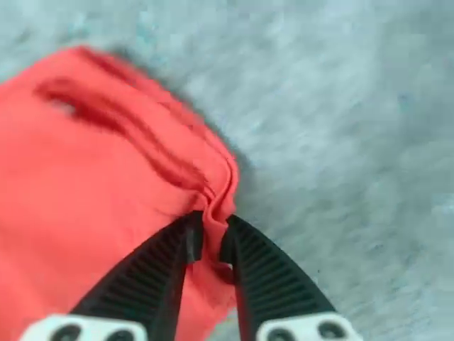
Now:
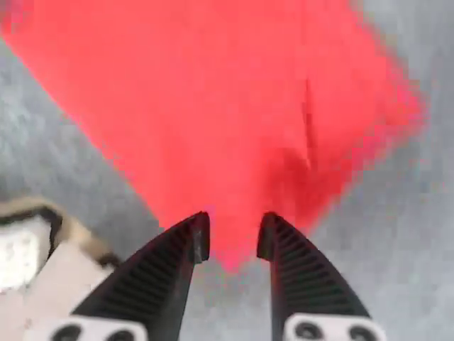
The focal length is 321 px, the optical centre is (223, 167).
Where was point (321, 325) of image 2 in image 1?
on the gripper
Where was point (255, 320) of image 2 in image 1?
out of view
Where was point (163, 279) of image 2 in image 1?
on the gripper
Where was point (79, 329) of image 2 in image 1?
on the gripper
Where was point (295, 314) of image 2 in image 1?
on the gripper
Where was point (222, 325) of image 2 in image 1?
out of view
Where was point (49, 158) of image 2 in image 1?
out of view
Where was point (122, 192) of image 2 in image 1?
out of view
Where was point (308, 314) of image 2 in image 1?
on the gripper
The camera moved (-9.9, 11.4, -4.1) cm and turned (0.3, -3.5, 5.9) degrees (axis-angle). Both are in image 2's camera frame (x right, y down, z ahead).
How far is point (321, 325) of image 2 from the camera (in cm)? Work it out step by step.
In image 1: it moves with the camera, so can't triangulate
Estimated depth ≈ 7.2 cm
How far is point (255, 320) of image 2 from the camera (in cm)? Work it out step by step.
In image 1: out of view, so can't triangulate
Estimated depth ≈ 26.1 cm
